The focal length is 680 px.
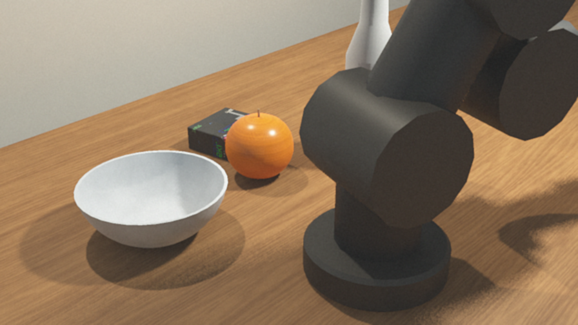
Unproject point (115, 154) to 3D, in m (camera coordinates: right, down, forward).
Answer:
(-0.221, -0.010, 0.871)

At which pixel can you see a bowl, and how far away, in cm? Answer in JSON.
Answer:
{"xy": [151, 196], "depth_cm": 75.3}

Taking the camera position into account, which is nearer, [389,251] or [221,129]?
[389,251]

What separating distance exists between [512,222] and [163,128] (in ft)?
1.565

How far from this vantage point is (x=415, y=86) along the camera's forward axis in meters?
0.547

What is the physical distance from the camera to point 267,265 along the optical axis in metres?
0.659

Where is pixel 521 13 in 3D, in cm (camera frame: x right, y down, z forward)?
(18.0, -11.5, 53.0)

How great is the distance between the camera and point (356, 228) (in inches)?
23.47

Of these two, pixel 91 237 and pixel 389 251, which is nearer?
pixel 389 251

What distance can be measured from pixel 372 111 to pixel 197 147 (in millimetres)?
376

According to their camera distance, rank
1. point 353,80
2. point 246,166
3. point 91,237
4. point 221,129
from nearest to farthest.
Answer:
point 353,80
point 91,237
point 246,166
point 221,129

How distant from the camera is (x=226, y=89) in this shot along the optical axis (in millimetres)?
1072

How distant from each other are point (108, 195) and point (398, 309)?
33.1cm

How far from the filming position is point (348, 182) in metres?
0.565

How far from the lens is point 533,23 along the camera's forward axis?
54.1 centimetres

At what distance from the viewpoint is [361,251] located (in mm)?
605

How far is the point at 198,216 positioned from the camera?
2.129ft

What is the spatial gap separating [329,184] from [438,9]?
30.6 centimetres
